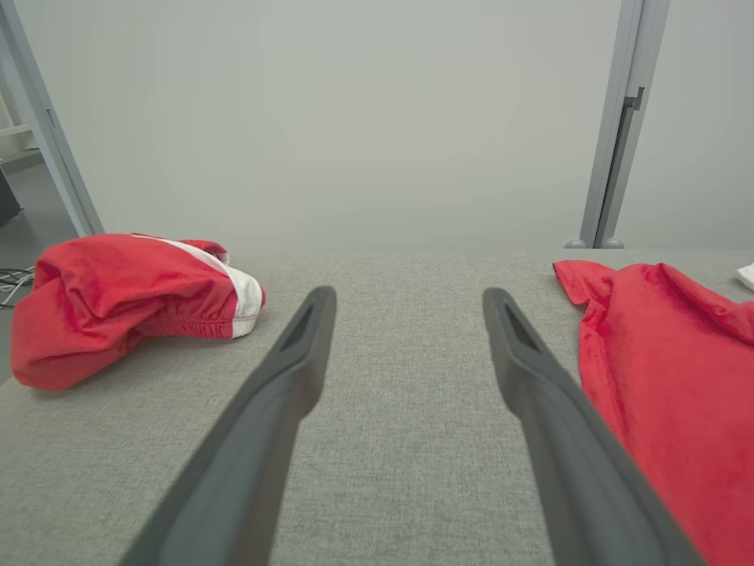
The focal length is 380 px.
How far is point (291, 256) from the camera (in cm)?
42.8
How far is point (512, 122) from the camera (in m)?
0.615
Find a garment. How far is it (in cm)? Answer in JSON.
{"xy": [129, 288], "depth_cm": 24.8}
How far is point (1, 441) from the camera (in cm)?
23.1
